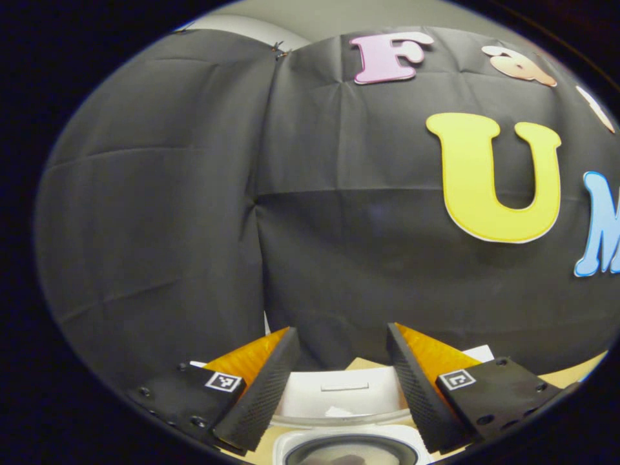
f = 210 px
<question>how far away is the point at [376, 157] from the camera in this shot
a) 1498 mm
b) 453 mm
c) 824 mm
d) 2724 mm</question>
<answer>b</answer>
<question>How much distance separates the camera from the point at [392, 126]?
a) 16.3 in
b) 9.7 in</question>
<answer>a</answer>
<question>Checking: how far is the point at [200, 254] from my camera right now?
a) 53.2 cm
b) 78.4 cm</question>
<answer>a</answer>
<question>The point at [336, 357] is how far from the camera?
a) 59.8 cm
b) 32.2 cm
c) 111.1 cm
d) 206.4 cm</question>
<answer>a</answer>
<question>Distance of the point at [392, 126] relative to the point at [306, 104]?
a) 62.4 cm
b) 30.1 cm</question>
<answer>b</answer>
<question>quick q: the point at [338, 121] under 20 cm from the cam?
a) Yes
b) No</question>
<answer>b</answer>
